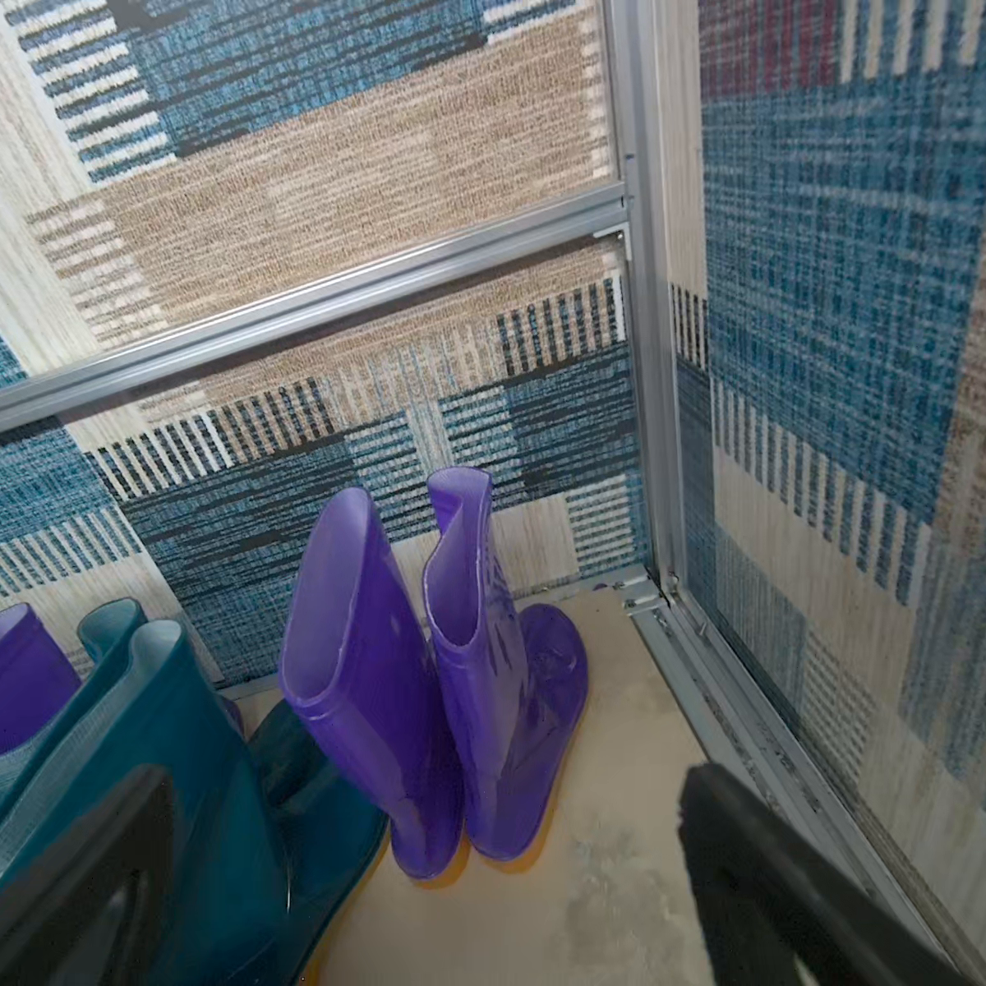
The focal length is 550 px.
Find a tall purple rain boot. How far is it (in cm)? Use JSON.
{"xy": [357, 675], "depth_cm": 29.6}
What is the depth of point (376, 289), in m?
0.48
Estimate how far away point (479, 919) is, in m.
0.41
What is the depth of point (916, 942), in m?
0.06
